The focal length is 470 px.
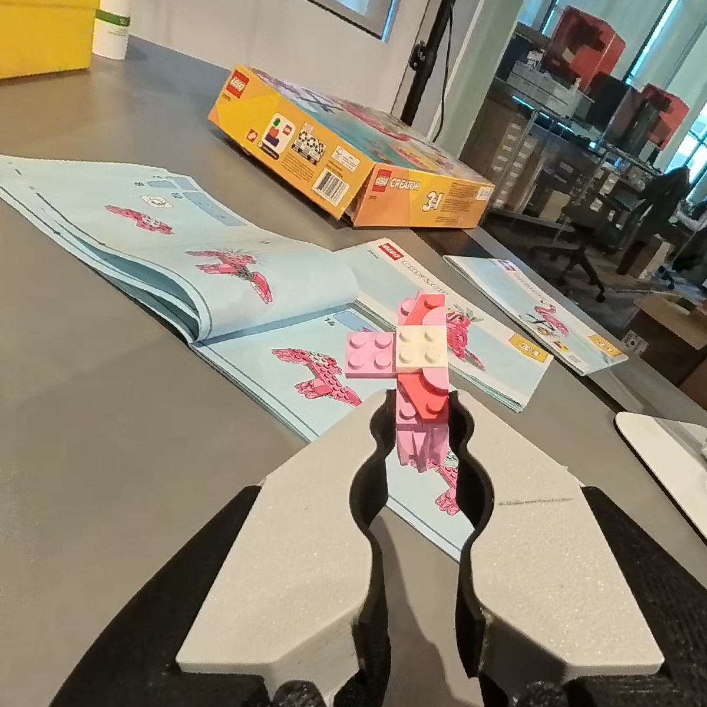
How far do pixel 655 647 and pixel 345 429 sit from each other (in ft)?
0.25

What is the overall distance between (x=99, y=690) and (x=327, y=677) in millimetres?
29

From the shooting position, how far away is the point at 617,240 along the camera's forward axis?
3.54 m

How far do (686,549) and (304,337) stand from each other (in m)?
0.27

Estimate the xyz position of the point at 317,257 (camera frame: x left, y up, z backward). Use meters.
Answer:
(0.020, 0.059, -0.333)

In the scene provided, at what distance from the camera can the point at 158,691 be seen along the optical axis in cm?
5.9

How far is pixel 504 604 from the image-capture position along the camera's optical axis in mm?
63

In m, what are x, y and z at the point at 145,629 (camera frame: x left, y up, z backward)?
(0.030, -0.040, -0.068)

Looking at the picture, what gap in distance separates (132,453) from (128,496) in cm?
2.1

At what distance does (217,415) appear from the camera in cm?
22.6

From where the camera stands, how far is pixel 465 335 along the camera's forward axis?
0.39m

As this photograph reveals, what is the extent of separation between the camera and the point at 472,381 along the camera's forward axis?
332 mm

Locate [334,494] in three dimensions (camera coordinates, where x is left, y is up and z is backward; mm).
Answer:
(3, -28, -91)

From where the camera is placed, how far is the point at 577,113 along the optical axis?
12.139ft

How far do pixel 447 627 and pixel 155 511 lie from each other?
4.66 inches

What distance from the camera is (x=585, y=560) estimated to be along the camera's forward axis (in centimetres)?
6.9

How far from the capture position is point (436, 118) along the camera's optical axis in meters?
3.39
